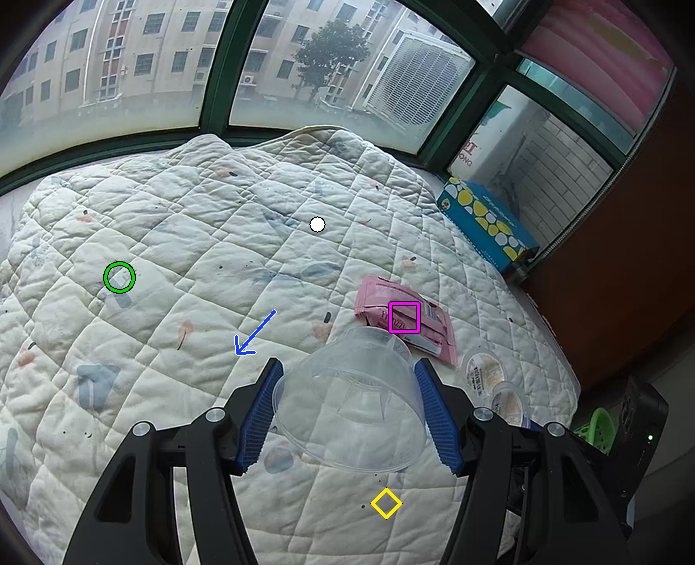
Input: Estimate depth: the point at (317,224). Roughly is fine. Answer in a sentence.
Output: From where the picture was taken, the point at (317,224) is about 14in away.
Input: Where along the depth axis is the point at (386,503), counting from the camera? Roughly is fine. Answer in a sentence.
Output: Judging by eye, the point at (386,503) is 7in from the camera.
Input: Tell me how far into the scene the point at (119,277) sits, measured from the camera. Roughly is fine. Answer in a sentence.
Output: The picture puts the point at (119,277) at a depth of 7in.
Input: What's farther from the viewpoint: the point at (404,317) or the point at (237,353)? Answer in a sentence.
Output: Between the point at (404,317) and the point at (237,353), the greater distance from the camera belongs to the point at (404,317).
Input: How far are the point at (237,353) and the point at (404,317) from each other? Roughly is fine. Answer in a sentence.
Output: The actual distance between the point at (237,353) and the point at (404,317) is close to 6in.
